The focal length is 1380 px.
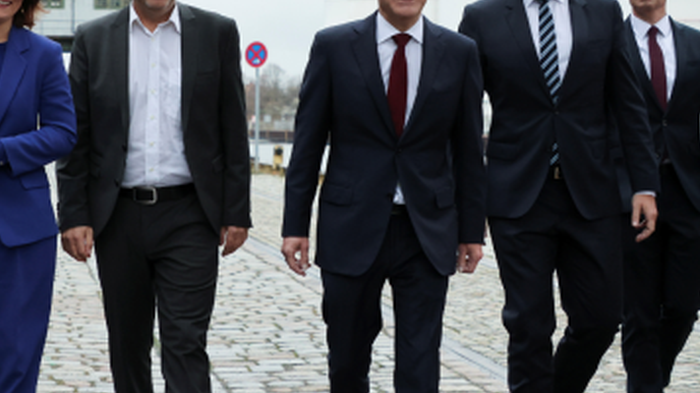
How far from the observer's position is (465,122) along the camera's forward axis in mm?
4806

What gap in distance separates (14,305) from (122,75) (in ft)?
2.88

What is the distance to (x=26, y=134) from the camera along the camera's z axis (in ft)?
15.1

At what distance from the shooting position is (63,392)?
710 centimetres

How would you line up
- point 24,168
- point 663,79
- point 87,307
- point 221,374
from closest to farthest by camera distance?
point 24,168 → point 663,79 → point 221,374 → point 87,307

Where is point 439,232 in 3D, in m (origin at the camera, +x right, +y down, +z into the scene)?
(0.30, 0.12, 4.70)

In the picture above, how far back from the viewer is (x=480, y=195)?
15.8ft

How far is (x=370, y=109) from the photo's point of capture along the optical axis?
471 cm

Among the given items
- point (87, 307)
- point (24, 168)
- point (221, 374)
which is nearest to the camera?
point (24, 168)

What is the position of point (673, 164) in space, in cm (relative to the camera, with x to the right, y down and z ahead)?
(132, -13, 568)

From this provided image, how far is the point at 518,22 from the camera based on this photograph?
519 centimetres

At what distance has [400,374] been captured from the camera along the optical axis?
15.4 feet

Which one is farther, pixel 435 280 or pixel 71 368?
pixel 71 368

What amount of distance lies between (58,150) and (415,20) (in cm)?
131

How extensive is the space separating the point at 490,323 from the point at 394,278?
17.8 feet

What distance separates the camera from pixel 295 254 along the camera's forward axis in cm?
478

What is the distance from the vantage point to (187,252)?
15.8 ft

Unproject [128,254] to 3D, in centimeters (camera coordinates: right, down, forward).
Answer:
(-78, 20, 483)

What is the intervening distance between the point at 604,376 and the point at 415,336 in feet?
10.9

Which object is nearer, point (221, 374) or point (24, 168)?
point (24, 168)

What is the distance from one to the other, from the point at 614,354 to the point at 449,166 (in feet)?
13.5

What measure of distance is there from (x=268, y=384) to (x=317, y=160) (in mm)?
2884

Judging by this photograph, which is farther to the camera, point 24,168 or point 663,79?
point 663,79
